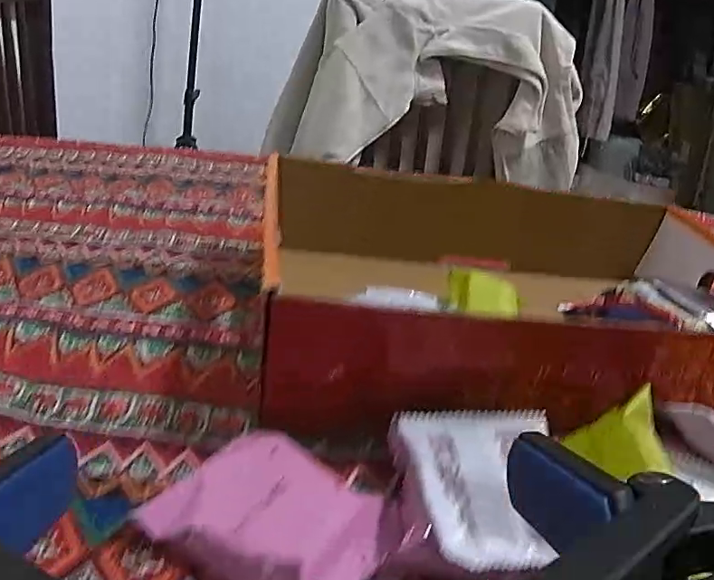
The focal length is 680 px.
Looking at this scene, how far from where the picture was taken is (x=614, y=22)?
115.51 inches

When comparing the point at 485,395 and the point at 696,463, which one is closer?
the point at 696,463

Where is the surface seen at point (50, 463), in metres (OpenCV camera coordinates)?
(-0.057, 0.033, 0.115)

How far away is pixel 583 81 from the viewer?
10.426 feet

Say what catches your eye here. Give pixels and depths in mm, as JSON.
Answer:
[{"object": "pink packet", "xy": [272, 527], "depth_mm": 217}]

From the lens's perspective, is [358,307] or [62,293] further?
[62,293]

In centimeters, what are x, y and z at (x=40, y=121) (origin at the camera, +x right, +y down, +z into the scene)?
(-55.2, -29.6, 106.9)

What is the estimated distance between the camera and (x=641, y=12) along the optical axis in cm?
295.7

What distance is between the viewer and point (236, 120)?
6.118 feet

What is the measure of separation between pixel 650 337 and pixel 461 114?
104.1 cm

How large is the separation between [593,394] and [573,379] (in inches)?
0.62

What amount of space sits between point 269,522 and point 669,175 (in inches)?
163.00

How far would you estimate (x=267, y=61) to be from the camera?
183.0 centimetres

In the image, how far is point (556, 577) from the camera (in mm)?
73

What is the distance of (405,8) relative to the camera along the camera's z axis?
1169mm

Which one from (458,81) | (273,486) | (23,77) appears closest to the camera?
(273,486)

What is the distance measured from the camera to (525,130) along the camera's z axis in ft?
4.052

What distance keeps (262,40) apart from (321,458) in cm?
171.9
